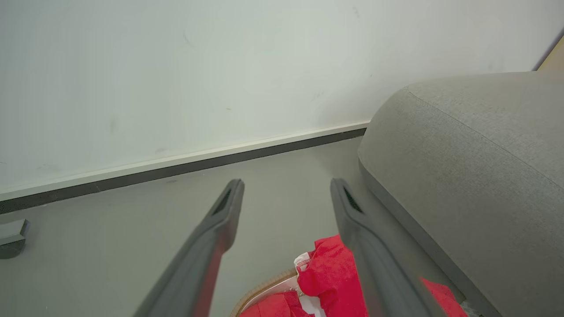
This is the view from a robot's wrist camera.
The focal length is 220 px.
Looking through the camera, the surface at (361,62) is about 67 centimetres away.
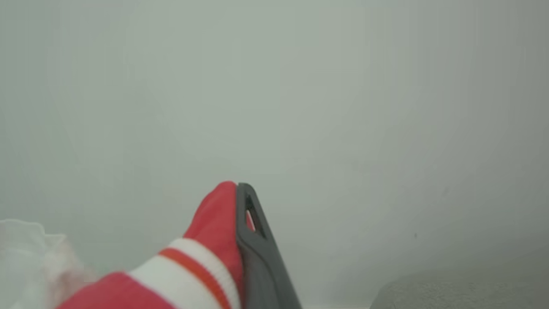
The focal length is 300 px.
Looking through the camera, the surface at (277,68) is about 59 centimetres away.
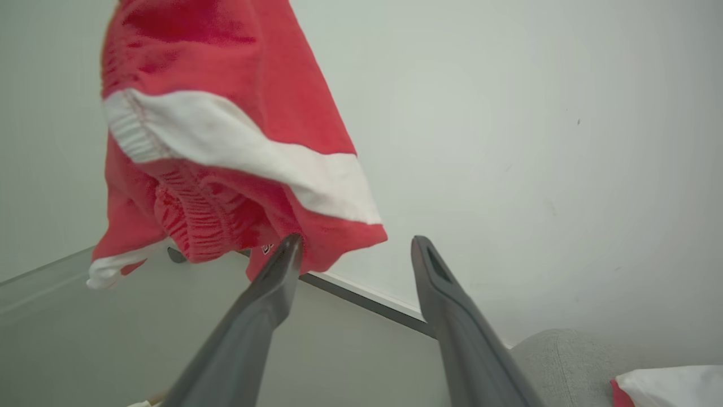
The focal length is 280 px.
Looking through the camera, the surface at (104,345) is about 59 centimetres away.
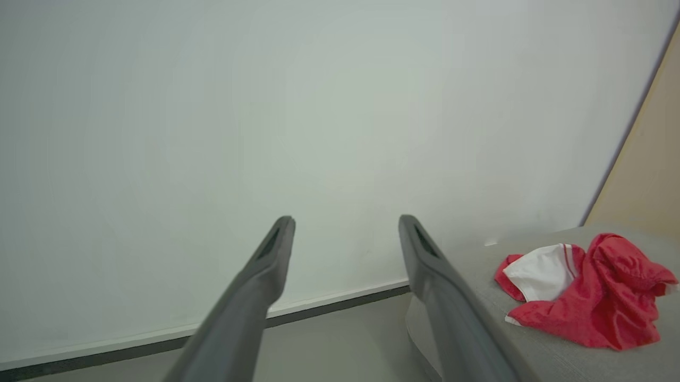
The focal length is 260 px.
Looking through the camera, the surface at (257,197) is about 59 centimetres away.
